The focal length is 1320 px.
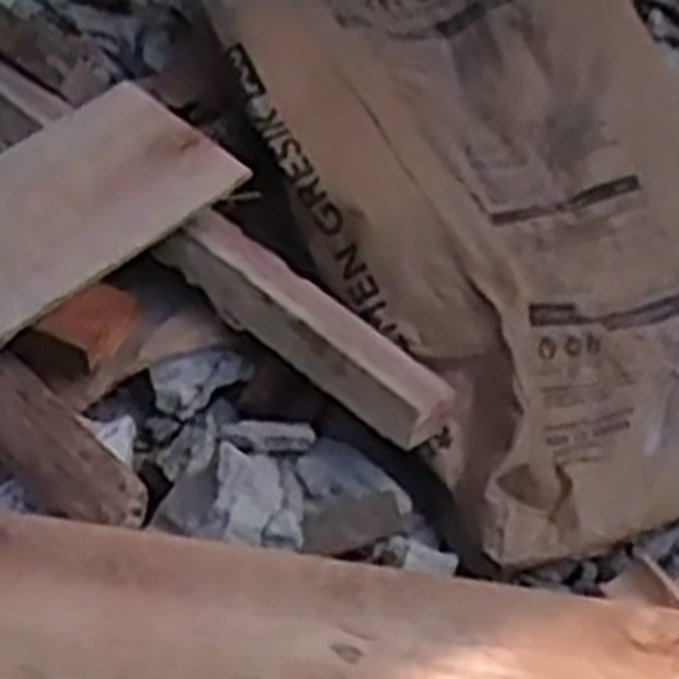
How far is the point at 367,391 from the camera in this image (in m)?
0.945

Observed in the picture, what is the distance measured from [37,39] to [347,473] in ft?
1.536

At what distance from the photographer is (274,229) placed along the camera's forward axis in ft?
3.315

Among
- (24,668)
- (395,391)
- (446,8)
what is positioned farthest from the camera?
(446,8)

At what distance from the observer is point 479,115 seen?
44.34 inches

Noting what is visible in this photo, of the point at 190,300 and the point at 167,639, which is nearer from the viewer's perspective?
the point at 167,639

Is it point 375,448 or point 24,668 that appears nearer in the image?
point 24,668

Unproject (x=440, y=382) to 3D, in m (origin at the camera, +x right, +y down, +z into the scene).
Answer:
(0.074, 0.032, 0.968)

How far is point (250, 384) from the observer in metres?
1.030

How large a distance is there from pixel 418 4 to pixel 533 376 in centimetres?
37.8

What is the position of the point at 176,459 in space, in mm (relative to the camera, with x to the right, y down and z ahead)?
(-125, 92, 1006)

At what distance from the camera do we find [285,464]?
983 millimetres

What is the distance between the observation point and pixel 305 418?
0.985 meters

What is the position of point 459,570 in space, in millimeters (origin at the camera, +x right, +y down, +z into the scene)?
(84, 163, 931)

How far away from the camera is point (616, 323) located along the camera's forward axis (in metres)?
1.047

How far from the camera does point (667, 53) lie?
1199 millimetres

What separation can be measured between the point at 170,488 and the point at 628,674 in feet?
1.146

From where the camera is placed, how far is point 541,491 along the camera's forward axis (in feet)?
3.158

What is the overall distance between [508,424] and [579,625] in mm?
150

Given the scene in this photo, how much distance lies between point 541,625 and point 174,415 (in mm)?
318

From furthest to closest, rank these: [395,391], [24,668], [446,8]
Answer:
[446,8] > [395,391] > [24,668]

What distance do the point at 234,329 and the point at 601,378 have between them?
284mm
